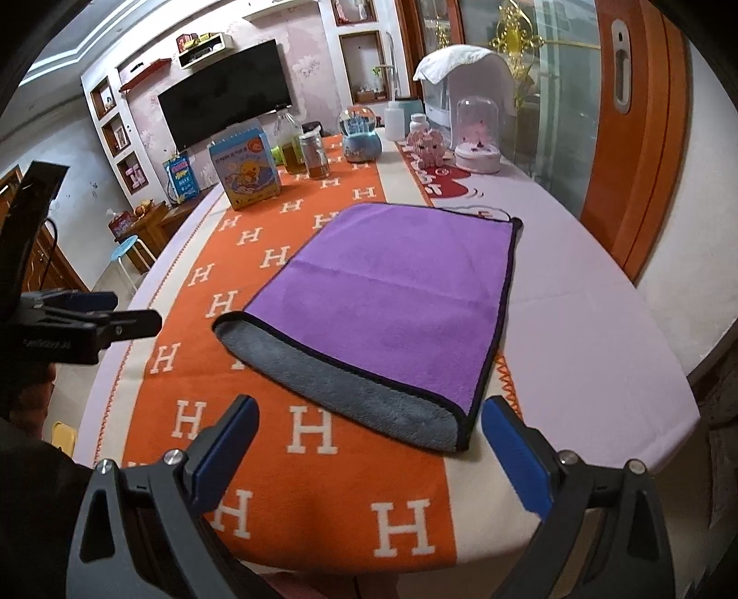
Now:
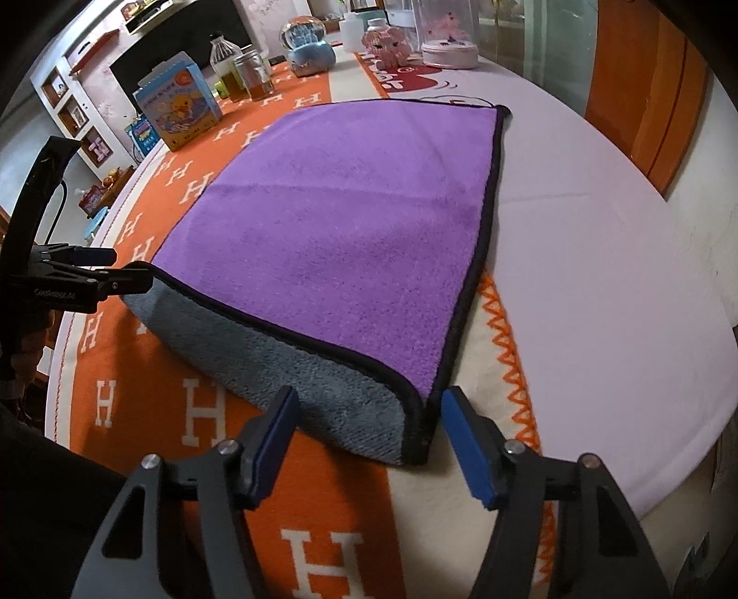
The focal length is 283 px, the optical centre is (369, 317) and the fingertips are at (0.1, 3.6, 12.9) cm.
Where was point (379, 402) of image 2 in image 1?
[442, 418]
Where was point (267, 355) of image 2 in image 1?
[370, 392]
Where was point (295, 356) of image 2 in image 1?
[390, 393]
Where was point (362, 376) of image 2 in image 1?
[432, 403]
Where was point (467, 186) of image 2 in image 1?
[490, 292]
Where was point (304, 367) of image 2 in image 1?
[396, 399]
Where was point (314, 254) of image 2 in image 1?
[396, 331]
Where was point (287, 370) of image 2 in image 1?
[384, 401]
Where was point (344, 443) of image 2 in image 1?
[422, 441]
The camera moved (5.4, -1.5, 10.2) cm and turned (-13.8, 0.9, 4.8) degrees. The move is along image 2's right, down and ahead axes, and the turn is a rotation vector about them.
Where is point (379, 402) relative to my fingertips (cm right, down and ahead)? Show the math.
In image 1: (442, 418)
Lens distortion: too large to triangulate
Estimated depth: about 11.9 cm
Right of the camera = (x - centre x) * depth / focal length = (379 - 369) * 11.9 / 283 = 0.4 cm
Down from the camera = (y - centre y) * depth / focal length = (402 - 317) * 11.9 / 283 = 3.6 cm
Offset = (right, down, depth) - fingertips = (0.4, 3.6, 11.9) - (0.1, 3.6, 12.9) = (0.3, 0.0, -1.0) cm
Between the fingers? yes
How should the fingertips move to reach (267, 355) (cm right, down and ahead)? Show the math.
In image 1: (370, 392)
Lens distortion: small
Without the rotation = (370, 392) rotated by (13.8, -0.9, -4.8) degrees = (369, 322)
Shift in x = 369 - 267 = 102 px
Pixels from centre = 369 - 369 = 0 px
Depth = (focal length * move right - pixels from centre * move ahead) / shift = (283 * 5.4 - 0 * 10.2) / 102 = (1528.2 - 0) / 102 = 1528.2 / 102 = 15.0 cm
Right of the camera: about -5.7 cm
Down from the camera: about 2.2 cm
Offset = (right, down, depth) - fingertips = (-5.7, 2.2, 15.0) - (0.1, 3.6, 12.9) = (-5.8, -1.4, 2.1) cm
Between the fingers? no
